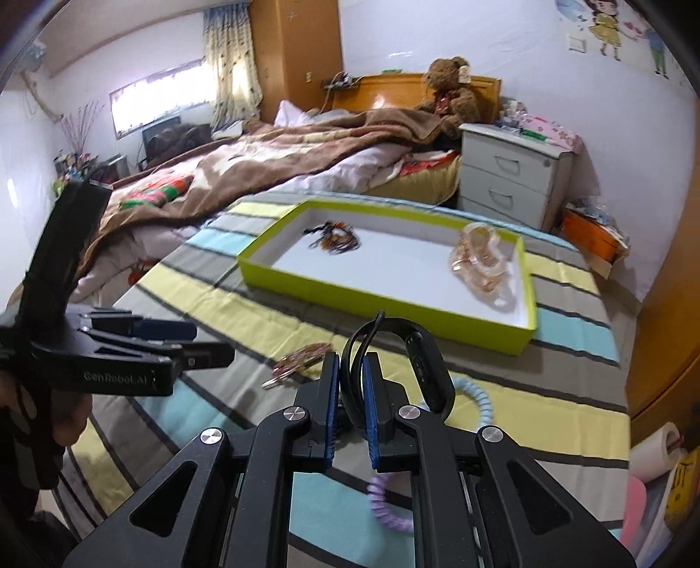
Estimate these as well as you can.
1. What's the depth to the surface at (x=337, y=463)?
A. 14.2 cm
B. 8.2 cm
A. 14.2 cm
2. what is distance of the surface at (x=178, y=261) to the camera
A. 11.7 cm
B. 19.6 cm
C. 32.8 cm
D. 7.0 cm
C. 32.8 cm
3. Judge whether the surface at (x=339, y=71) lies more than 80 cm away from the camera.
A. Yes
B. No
A. Yes
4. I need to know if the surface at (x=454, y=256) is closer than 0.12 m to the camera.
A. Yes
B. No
B. No
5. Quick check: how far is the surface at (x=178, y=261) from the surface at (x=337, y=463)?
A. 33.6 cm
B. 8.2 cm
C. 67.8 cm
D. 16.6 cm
A. 33.6 cm
